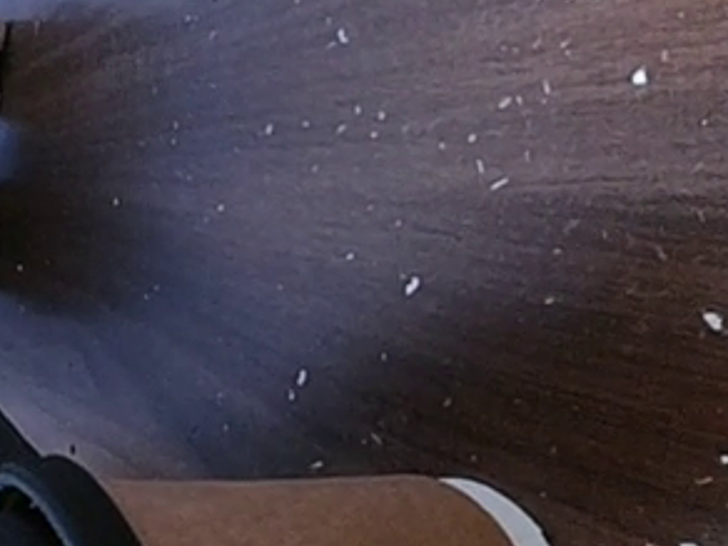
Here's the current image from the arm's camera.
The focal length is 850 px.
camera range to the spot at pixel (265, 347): 24.1 centimeters
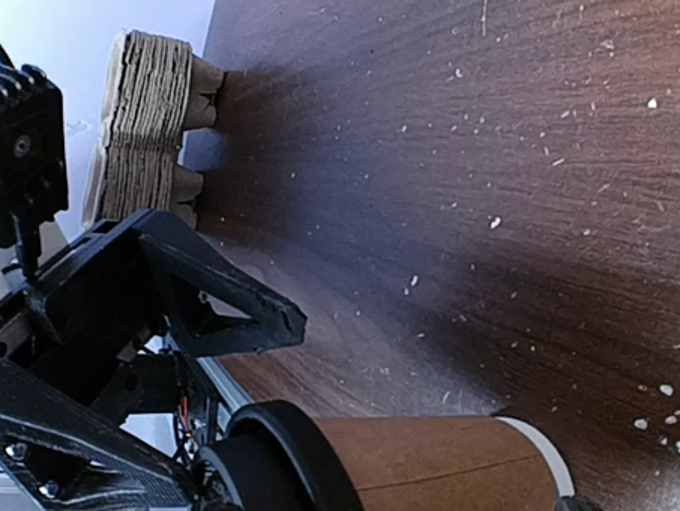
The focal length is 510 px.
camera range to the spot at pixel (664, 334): 12.2 centimeters
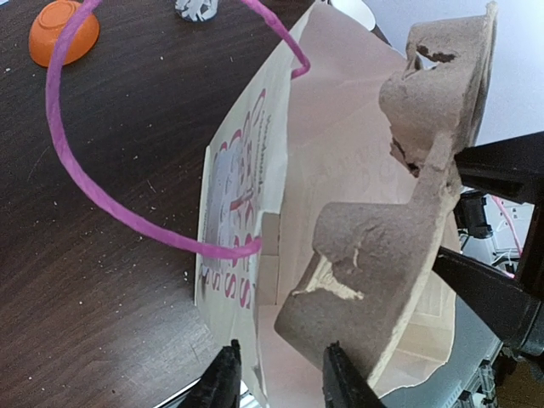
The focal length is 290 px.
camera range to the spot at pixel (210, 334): 33.9 centimeters
